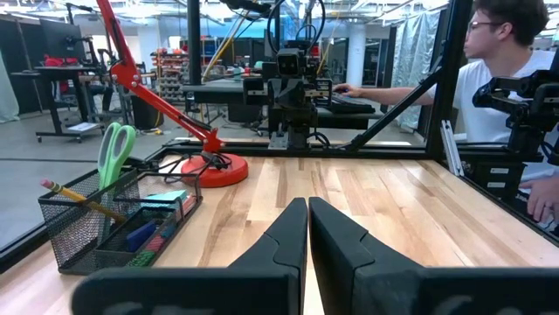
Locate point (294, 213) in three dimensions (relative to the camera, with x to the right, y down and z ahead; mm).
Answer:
(4, 17, 89)

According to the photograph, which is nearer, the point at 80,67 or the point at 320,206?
the point at 320,206

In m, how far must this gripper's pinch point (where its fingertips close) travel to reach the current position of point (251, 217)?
0.277

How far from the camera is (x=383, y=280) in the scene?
46mm

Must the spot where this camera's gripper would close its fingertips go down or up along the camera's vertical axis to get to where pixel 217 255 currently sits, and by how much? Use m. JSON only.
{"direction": "down", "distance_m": 0.086}

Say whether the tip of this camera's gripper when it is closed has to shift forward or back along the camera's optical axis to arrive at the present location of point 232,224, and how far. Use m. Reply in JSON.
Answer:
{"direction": "forward", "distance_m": 0.252}

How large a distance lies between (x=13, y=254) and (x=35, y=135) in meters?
3.592

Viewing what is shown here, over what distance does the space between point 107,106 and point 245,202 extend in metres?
3.937

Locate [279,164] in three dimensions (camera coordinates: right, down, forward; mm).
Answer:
(-4, 7, 537)

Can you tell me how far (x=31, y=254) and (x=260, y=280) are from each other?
1.354 ft

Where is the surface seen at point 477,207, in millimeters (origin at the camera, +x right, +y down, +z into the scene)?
(280, 68, 401)

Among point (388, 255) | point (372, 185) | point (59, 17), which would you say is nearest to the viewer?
point (388, 255)

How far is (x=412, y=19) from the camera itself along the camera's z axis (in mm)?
3443

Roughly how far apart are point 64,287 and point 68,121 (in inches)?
157.26

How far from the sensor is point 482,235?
344mm

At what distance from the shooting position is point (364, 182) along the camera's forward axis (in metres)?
0.472

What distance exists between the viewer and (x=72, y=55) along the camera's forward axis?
340.4 cm

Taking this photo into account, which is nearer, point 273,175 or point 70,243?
point 70,243

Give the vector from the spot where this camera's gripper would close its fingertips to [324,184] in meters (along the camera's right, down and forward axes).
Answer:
(0.059, 0.020, 0.355)

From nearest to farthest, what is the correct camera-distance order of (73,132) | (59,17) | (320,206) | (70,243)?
(320,206) < (70,243) < (73,132) < (59,17)

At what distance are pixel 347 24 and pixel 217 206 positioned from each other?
3611 millimetres

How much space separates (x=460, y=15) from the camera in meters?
0.610

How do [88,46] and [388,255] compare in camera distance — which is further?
[88,46]

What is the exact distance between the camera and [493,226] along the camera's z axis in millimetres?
363

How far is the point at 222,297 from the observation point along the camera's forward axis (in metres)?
0.036

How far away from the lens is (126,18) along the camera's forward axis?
3592mm

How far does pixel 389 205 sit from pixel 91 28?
441.9 centimetres
